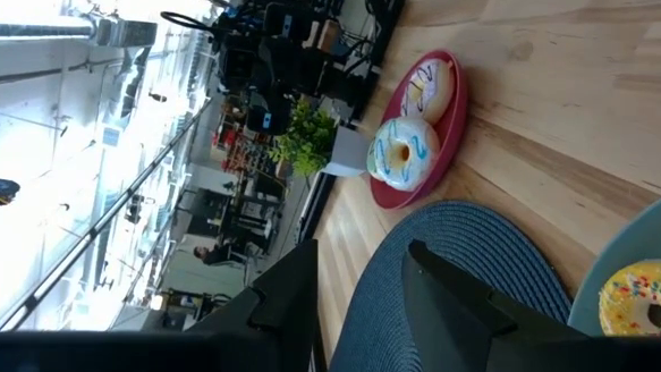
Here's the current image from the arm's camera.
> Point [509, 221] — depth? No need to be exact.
0.28 meters
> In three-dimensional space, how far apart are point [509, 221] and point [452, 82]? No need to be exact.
0.17 meters
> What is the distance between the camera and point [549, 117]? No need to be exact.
0.27 meters
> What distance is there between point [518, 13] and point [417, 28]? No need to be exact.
0.26 meters
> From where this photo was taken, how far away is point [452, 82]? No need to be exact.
0.38 meters
